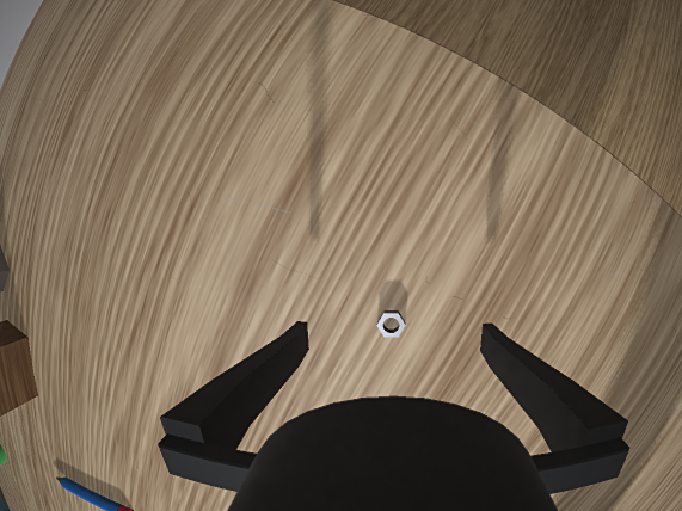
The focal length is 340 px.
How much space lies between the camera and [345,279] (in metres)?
0.180

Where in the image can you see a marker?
(102, 499)

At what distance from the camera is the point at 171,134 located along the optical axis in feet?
0.620

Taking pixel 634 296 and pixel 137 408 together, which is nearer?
pixel 634 296

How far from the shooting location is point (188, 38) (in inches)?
7.17

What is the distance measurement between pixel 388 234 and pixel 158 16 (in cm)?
23.0

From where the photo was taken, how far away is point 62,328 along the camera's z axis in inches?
8.81

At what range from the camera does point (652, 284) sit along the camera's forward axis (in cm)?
15.0

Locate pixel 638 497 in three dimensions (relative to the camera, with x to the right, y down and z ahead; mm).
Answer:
(247, 219, 162)

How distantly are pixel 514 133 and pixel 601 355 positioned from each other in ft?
0.478

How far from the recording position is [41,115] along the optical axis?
21.1cm

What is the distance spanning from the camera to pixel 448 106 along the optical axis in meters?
0.162

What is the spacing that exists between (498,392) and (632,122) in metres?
1.189

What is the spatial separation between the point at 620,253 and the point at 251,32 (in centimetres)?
26.0

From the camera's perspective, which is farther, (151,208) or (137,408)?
(137,408)

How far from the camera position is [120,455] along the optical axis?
0.230 meters

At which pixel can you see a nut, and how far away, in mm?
(393, 331), 175 mm

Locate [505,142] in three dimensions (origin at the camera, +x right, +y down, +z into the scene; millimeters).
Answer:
(86, -60, 159)
